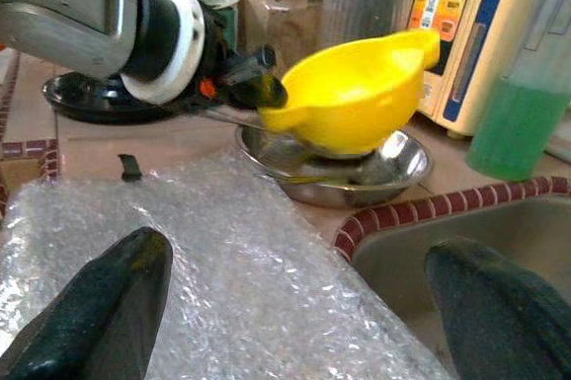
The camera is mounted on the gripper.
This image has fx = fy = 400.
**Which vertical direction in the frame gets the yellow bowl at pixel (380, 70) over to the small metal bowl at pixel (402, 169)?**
down

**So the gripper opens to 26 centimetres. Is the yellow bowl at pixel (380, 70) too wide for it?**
no

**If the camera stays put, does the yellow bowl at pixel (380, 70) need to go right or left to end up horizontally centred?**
left

